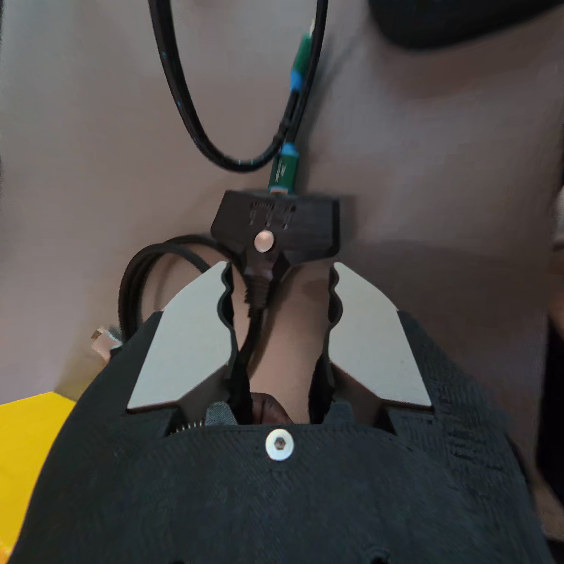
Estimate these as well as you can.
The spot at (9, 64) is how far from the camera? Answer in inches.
11.5 inches.

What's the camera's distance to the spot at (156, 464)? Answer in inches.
1.8 inches.

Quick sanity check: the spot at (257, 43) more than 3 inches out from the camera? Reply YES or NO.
YES.

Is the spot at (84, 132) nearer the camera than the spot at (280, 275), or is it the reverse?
The spot at (280, 275).

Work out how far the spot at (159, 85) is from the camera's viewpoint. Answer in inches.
8.8 inches.

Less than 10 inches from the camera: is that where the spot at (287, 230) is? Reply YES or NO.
YES.

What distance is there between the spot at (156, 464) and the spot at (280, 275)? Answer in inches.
5.1 inches.

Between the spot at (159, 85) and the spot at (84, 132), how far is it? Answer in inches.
4.0 inches.

